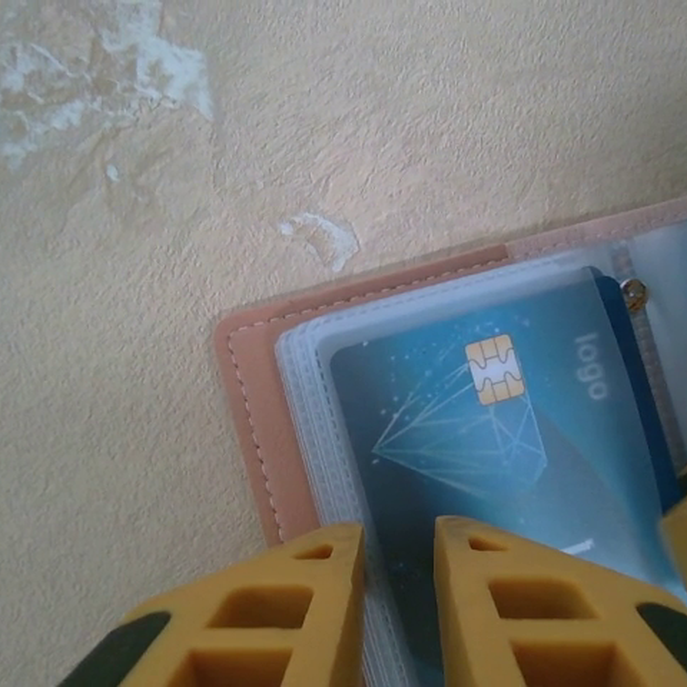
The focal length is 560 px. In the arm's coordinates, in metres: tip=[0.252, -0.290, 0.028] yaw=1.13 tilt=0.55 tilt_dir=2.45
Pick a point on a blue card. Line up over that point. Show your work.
Blue card: pixel (514, 431)
Going straight down, the gripper lands at: (396, 540)
Offset right in the image ≈ 0.021 m
Offset up in the image ≈ 0.019 m
Image right, in the arm's axes = (cos(yaw), sin(yaw)) = (cos(1.13), sin(1.13)) = (0.427, 0.904)
Image up, in the arm's axes = (-sin(yaw), cos(yaw)) = (-0.904, 0.427)
Move = offset right * image right + offset up * image up = 0.021 * (0.427, 0.904) + 0.019 * (-0.904, 0.427) = (-0.008, 0.027) m
Goal = tip + move = (0.252, -0.290) + (-0.008, 0.027) = (0.244, -0.263) m
Length of the move = sqrt((-0.008)^2 + 0.027^2) = 0.028 m
Lined up before moving (within 0.02 m)? 0.028 >= 0.02, so no
